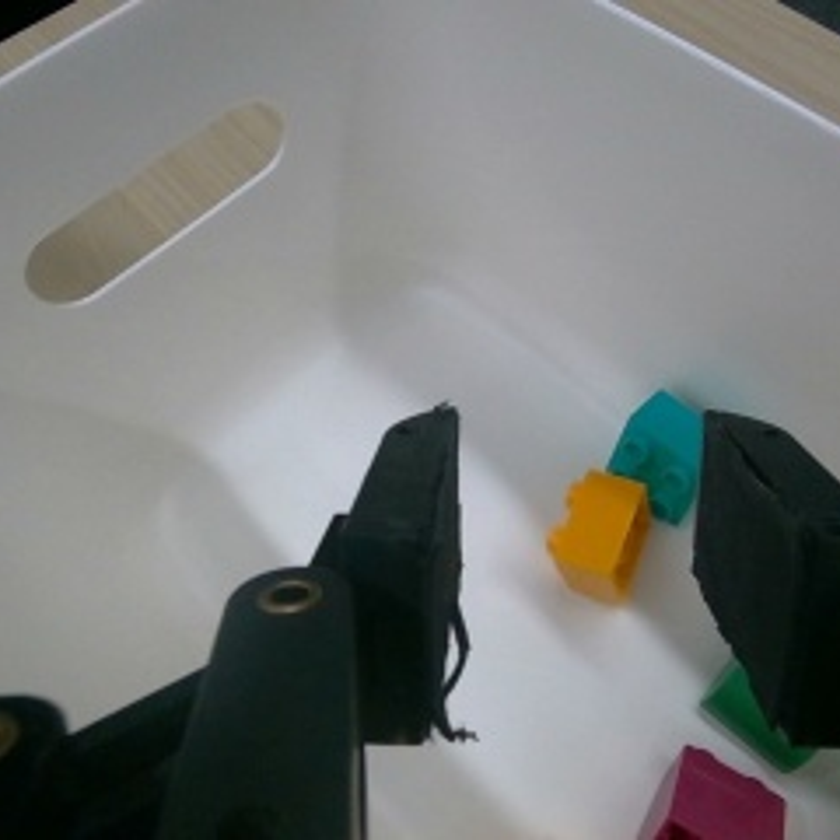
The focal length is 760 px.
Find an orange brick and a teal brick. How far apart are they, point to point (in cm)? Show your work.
Orange brick: at (603, 533), depth ≈ 22.7 cm
Teal brick: at (659, 453), depth ≈ 24.1 cm
Offset across the image ≈ 3.0 cm
Depth offset = 24.1 − 22.7 = 1.4 cm
Straight-line distance = √(offset across the image² + depth offset²) = √(3.0² + 1.4²) = 3.3 cm
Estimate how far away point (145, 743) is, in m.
0.062
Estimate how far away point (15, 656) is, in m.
0.145
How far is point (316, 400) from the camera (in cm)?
28.9
